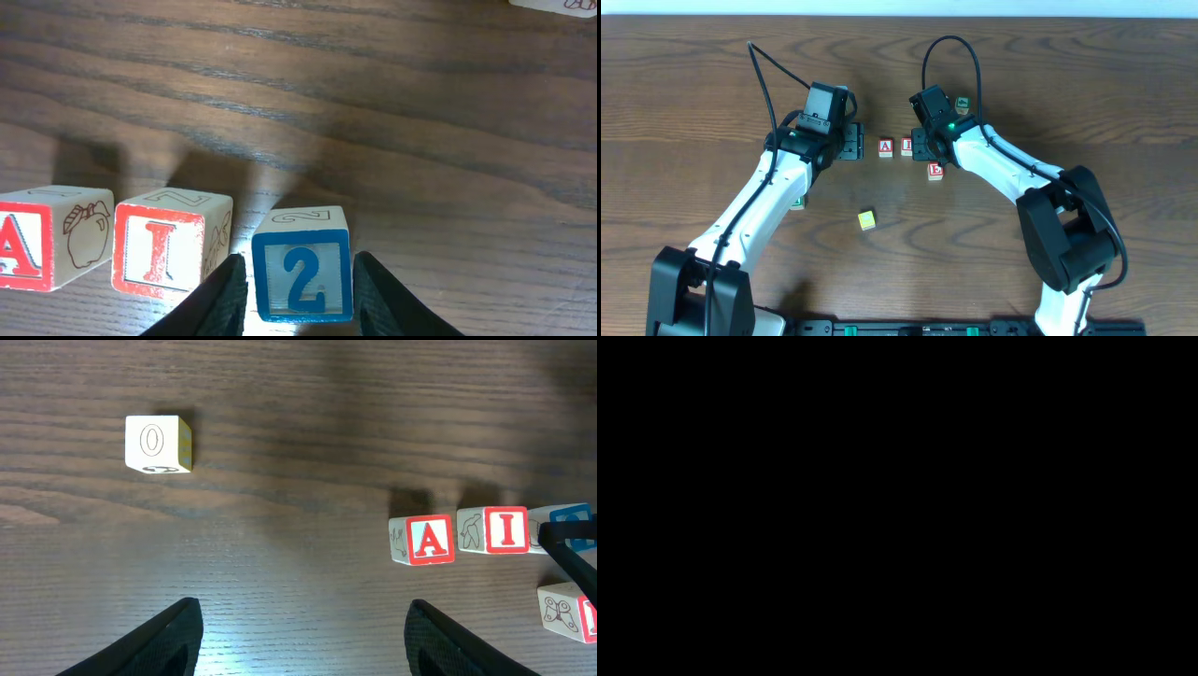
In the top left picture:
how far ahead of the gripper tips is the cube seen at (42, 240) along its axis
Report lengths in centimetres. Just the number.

0.6

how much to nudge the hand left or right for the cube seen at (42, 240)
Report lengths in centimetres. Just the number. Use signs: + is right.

-8.2

